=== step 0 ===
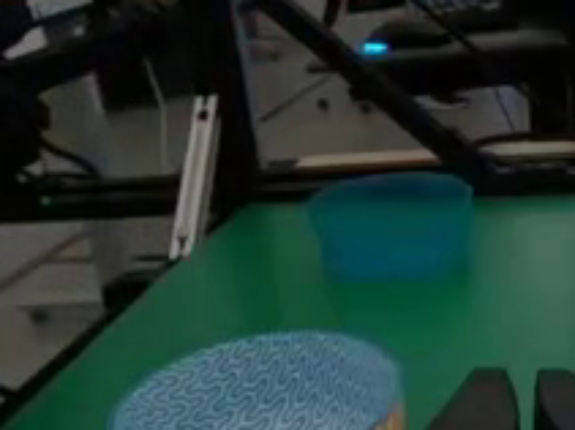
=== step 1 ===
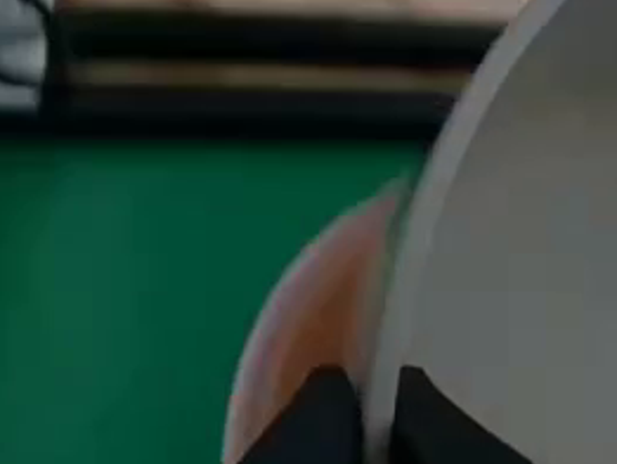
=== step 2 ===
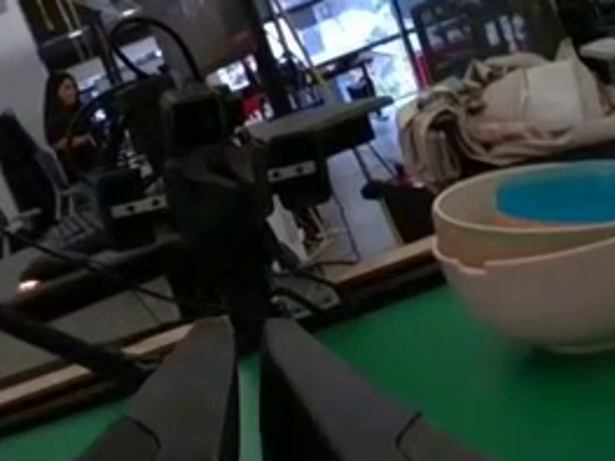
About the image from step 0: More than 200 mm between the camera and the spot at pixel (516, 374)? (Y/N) Y
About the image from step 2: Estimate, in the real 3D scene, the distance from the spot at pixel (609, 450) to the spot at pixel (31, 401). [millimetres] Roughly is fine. 541 mm
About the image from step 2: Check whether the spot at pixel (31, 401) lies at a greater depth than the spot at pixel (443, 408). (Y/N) Y
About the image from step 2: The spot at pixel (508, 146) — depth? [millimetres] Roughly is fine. 2207 mm
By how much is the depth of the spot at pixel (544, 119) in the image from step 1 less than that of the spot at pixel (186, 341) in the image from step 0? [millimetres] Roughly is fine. 448 mm
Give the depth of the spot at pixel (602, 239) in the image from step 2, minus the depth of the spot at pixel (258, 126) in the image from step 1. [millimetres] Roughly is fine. 163 mm
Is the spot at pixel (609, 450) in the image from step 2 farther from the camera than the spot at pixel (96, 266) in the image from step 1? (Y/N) Y
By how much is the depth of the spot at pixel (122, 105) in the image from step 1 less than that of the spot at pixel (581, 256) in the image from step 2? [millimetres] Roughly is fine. 164 mm
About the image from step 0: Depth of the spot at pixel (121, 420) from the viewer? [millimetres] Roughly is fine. 388 mm
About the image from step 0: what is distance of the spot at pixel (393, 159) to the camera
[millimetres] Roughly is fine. 783 mm
